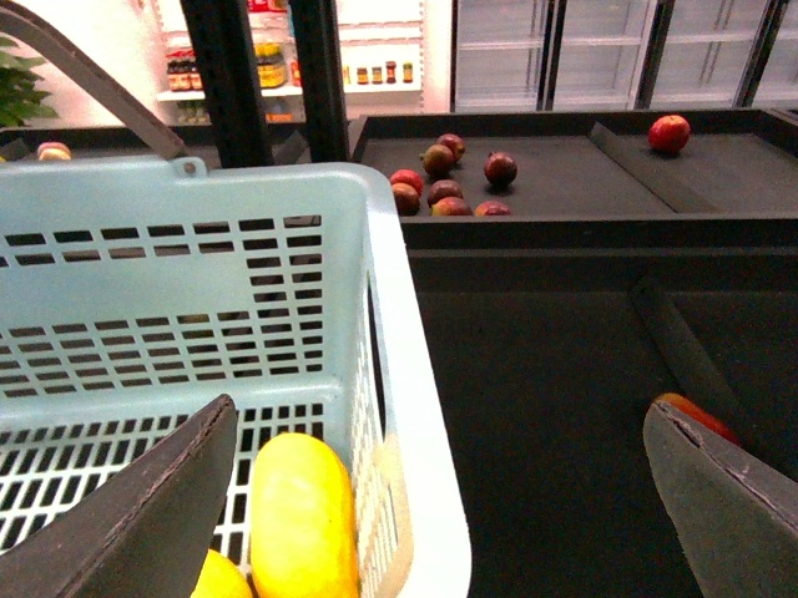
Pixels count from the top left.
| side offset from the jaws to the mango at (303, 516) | 59 millimetres to the left |
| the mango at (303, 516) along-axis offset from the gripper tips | 95 millimetres |
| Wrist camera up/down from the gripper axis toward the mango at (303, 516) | down |
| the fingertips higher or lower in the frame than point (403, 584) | higher |
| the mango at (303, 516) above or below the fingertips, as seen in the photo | below |
